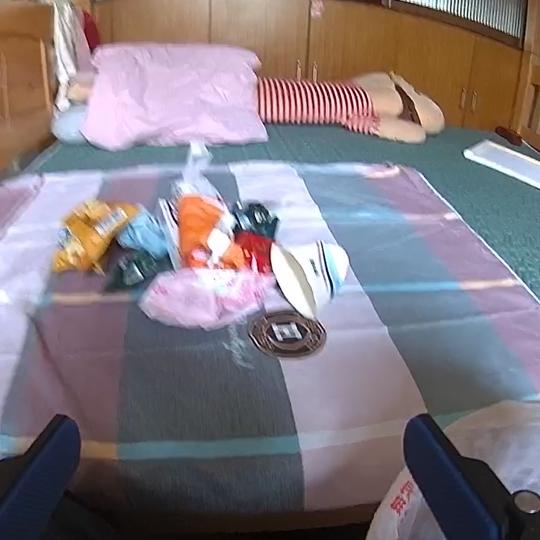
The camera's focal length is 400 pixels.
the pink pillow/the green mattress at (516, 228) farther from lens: the pink pillow
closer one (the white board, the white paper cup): the white paper cup
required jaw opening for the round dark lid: 84 millimeters
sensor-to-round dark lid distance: 420 millimeters
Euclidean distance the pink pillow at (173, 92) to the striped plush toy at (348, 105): 552 millimeters
